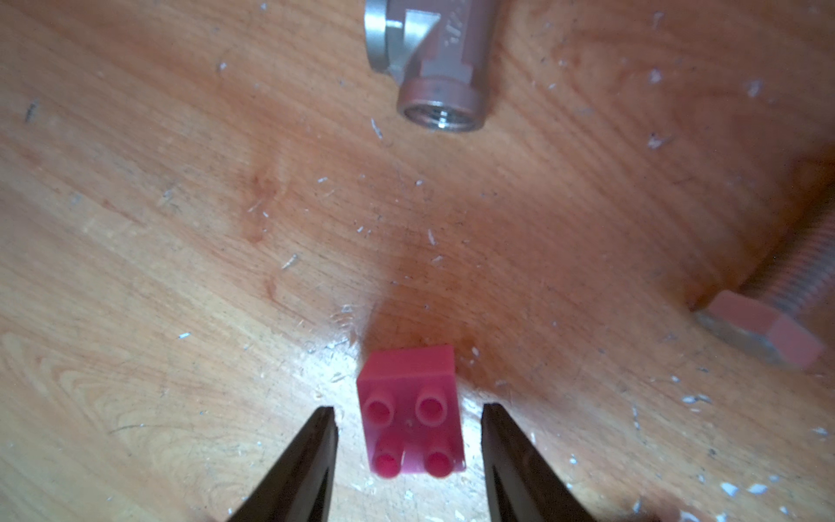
Q1. Distance between end-effector fingertips and the pink lego brick, in cm? Roughly is fine.
A1. 1 cm

